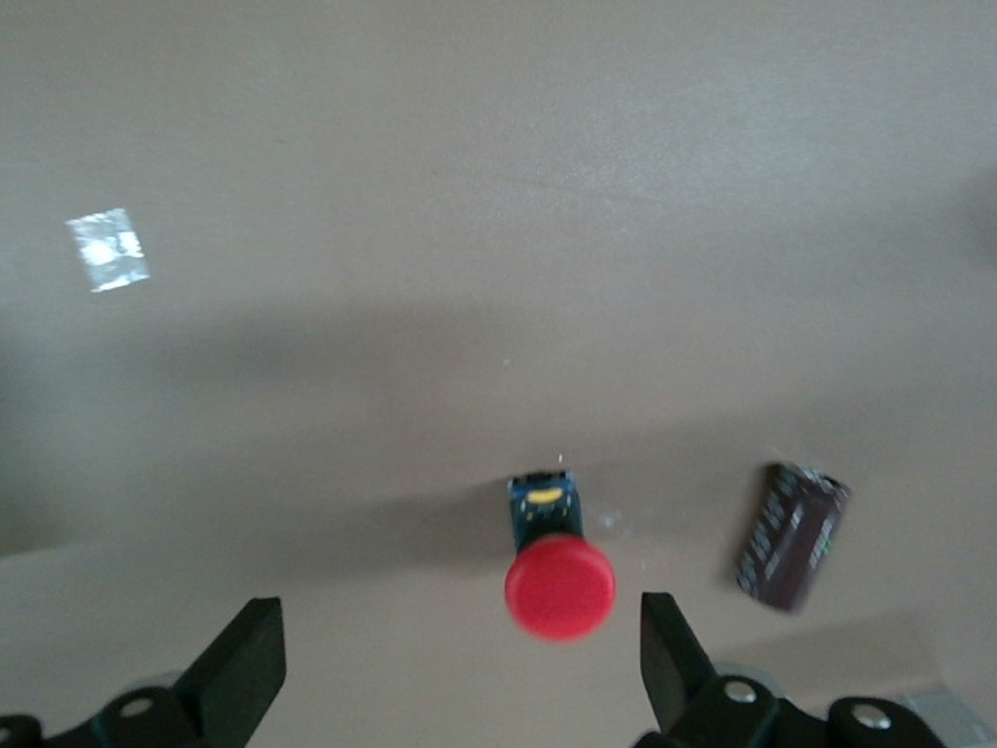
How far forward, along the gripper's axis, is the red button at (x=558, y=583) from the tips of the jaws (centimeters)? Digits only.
4.6
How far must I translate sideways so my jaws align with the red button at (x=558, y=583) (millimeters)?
30 right
